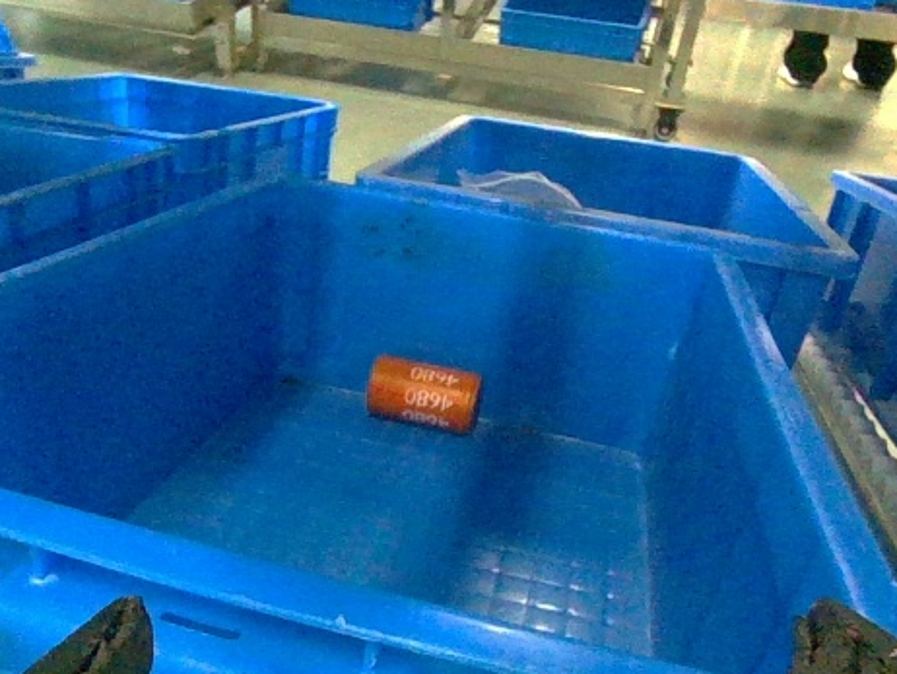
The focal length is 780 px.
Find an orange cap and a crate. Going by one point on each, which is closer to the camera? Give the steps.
Orange cap: pixel (424, 395), depth ≈ 56.3 cm
Crate: pixel (713, 201), depth ≈ 91.5 cm
Compare the depths: 56.3 < 91.5
Closer: orange cap
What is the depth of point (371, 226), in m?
0.555
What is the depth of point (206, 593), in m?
0.169
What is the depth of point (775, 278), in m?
0.529
